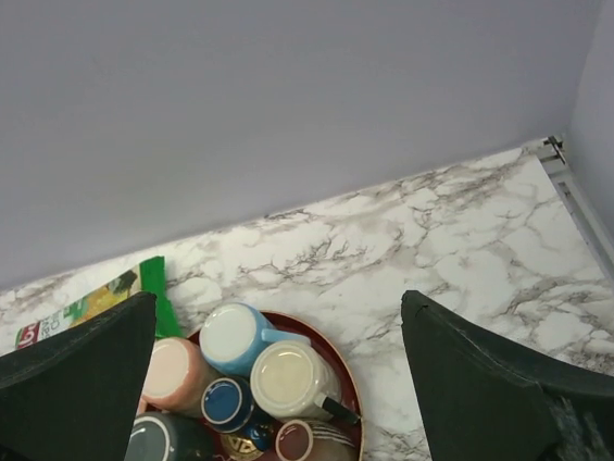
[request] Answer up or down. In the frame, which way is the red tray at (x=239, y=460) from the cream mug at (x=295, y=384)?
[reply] Down
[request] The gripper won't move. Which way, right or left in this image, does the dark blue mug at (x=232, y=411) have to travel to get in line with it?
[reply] Right
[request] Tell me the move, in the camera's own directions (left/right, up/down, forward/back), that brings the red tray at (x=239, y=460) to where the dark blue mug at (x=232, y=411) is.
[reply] 0.2 centimetres left, 7.9 centimetres up, 4.9 centimetres back
